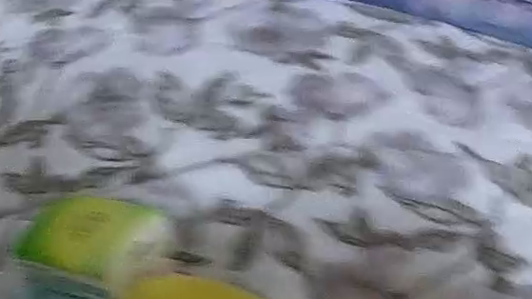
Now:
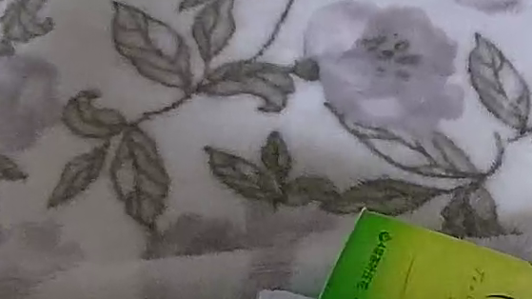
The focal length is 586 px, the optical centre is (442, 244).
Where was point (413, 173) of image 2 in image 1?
[111, 161]
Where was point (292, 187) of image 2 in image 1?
[47, 183]
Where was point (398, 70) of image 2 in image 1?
[108, 106]
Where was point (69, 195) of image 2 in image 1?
out of view
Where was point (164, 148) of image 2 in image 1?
out of view
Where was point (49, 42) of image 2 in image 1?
out of view
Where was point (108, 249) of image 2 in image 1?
out of view
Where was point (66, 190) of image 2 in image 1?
out of view
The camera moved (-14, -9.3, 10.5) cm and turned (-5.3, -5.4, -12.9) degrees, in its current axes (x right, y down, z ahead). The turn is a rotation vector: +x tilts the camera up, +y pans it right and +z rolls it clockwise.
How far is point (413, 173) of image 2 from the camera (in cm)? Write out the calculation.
Match in image 1: (111, 161)
Lens distortion: too large to triangulate
Estimated depth ≈ 21.4 cm
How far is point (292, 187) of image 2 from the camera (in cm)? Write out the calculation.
Match in image 1: (47, 183)
Lens distortion: too large to triangulate
Estimated depth ≈ 19.9 cm
